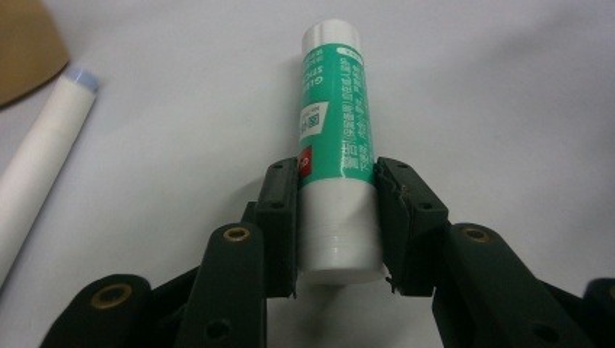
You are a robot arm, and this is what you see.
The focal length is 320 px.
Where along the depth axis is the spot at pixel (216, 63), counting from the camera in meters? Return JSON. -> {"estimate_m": 0.141}
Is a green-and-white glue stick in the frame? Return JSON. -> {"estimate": true}
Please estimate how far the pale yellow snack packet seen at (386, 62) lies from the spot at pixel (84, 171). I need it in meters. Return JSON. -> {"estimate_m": null}
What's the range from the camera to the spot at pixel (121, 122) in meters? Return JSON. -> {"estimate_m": 0.123}
